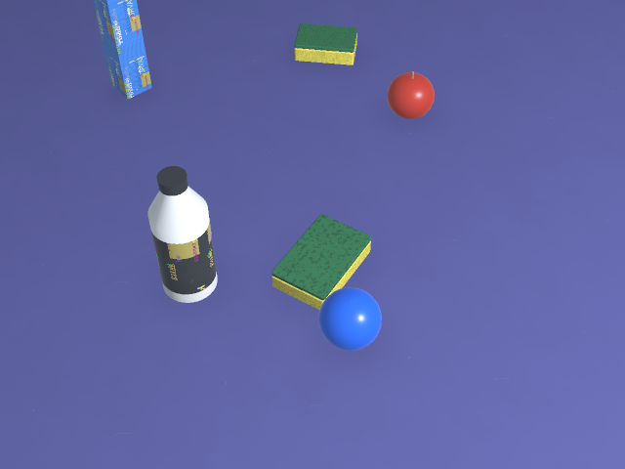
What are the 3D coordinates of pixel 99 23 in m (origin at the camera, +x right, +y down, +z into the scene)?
(-0.287, -0.283, 1.137)

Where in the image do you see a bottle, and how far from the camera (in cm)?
(182,237), 87.1 cm

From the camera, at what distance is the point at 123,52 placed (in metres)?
1.139

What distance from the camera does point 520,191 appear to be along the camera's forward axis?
1.069 m

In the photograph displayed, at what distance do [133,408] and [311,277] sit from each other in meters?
0.236

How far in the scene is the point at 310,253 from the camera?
3.164 ft

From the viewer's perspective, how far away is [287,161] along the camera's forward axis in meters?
1.106

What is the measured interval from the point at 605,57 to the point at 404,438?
714mm

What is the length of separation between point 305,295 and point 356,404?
140mm

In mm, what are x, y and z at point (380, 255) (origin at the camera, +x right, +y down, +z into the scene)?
(80, 25, 997)

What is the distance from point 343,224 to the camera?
3.264ft

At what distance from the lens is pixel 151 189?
3.521ft

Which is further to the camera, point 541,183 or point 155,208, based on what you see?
point 541,183

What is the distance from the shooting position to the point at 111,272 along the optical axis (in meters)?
0.982

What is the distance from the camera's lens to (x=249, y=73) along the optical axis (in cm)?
123.2

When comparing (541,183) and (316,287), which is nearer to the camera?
(316,287)

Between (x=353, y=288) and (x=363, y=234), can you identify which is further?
(x=363, y=234)

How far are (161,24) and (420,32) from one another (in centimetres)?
40.1
